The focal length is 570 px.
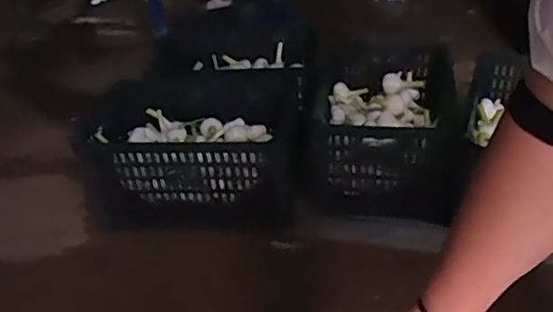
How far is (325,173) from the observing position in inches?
46.50

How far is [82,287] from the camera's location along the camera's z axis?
110.4 centimetres

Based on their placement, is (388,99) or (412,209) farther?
(388,99)

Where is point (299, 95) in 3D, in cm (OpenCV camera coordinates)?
(5.7, -14.8, 139.5)

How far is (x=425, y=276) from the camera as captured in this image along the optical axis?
1.069 m

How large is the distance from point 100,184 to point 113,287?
0.727 ft

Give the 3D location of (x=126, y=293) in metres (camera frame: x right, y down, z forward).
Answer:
(-0.288, 0.263, 1.092)

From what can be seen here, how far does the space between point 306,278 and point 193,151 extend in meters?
0.335

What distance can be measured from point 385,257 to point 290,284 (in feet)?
0.628

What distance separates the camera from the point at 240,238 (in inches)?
46.83

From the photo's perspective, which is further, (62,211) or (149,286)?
(62,211)

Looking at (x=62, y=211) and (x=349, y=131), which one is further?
(x=62, y=211)

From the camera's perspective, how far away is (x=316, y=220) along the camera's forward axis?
1193 millimetres

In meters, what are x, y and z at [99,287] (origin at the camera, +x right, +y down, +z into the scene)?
(-0.341, 0.252, 1.096)

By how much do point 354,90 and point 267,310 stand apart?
62.5 cm

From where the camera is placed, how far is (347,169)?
1.187m

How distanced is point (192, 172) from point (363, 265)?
390mm

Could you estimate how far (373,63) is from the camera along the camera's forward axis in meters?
1.524

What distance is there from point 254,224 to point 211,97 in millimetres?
337

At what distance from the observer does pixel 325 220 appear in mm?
1198

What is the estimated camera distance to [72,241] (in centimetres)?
125.2
